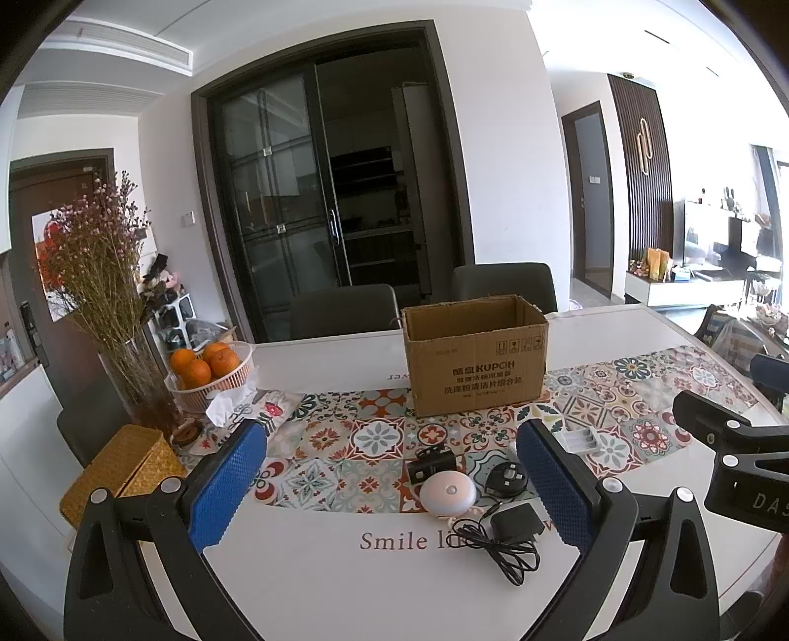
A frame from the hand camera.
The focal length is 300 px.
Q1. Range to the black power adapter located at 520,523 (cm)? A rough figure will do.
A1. approximately 27 cm

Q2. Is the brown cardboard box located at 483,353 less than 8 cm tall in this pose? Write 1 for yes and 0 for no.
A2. 0

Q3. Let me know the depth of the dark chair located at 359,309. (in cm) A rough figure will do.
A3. approximately 93 cm

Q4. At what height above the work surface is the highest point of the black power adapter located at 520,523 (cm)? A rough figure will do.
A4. approximately 3 cm

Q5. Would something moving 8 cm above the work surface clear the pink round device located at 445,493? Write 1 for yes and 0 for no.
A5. 1

